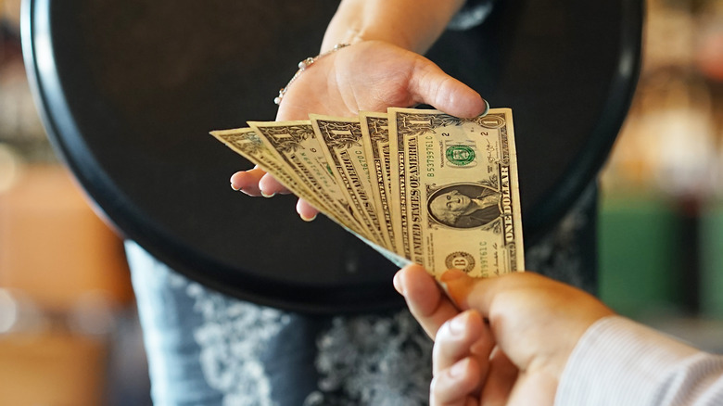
quick check: the point at (454,254) or the point at (208,40) closer to cam?
point at (454,254)

Where along the depth axis is the point at (264,238), counting from the camera (meters)? No need to be exact. Digits only.
0.73

Where along the depth axis is the silver beaded bracelet at (304,67), counting from the camera (meters)? No need to be exact. Digits only.
0.71

Could you estimate how far the point at (209,5) is from the camera (meters)? No need to be exact. Digits only.
0.78

